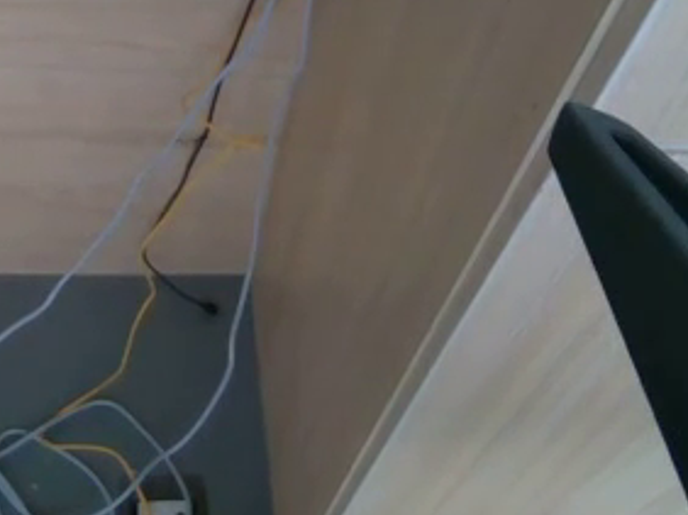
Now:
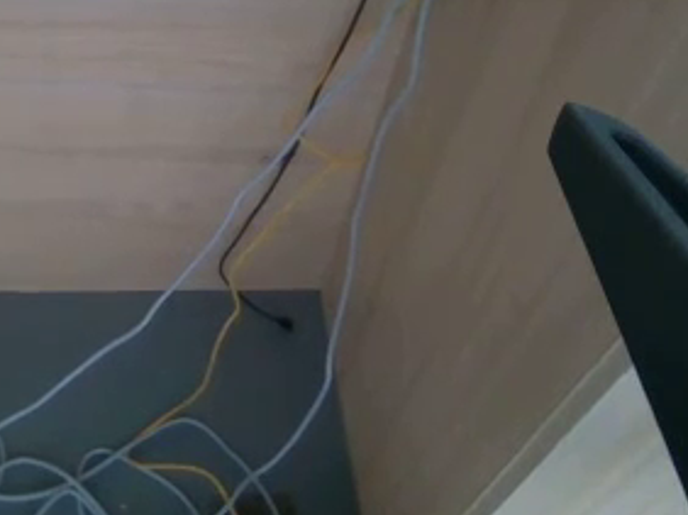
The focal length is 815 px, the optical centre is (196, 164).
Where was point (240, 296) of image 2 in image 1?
[159, 280]
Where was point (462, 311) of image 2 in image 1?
[340, 289]
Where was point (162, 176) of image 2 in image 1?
[76, 158]
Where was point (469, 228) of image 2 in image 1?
[347, 206]
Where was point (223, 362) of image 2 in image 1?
[144, 345]
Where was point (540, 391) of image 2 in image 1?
[391, 365]
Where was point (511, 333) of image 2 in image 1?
[372, 308]
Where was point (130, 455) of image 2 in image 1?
[44, 435]
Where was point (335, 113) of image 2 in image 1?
[242, 95]
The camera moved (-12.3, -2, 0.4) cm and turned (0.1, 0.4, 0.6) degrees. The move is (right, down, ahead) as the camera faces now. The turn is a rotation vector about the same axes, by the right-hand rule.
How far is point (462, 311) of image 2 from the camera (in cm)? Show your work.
Match in image 1: (340, 289)
Lens distortion: small
Without the rotation = (340, 289) rotated by (-0.1, -0.4, -0.6) degrees = (335, 289)
Parallax in x = 335 - 462 = -127 px
Pixels from centre = 335 - 196 = 139 px
Depth = (focal length * move right - pixels from centre * move ahead) / parallax = (815 * (-12.3) - 139 * 0.4) / (-127) = (-10024.5 - 55.6) / (-127) = -10080.1 / (-127) = 79.4 cm
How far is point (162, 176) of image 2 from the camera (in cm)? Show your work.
Match in image 1: (76, 158)
Lens distortion: small
Without the rotation = (76, 158) rotated by (-0.1, -0.4, -0.6) degrees = (70, 161)
Parallax in x = 70 - 162 = -92 px
Pixels from centre = 70 - 196 = -126 px
Depth = (focal length * move right - pixels from centre * move ahead) / parallax = (815 * (-12.3) - (-126) * 0.4) / (-92) = (-10024.5 - (-50.4)) / (-92) = -9974.1 / (-92) = 108.4 cm
